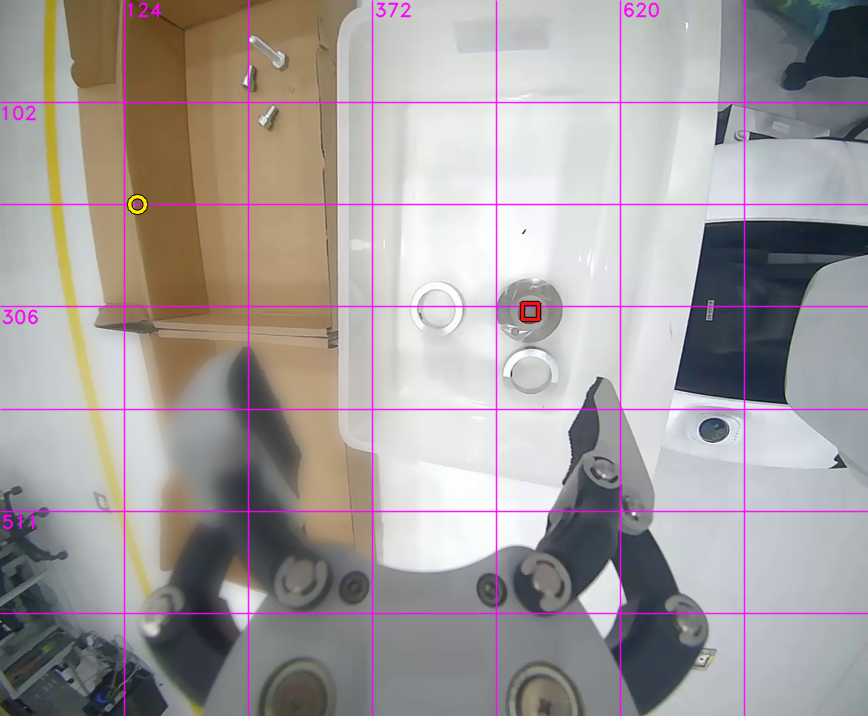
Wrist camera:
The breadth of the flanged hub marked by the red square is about 0.06 m.
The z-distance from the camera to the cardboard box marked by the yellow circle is 0.30 m.
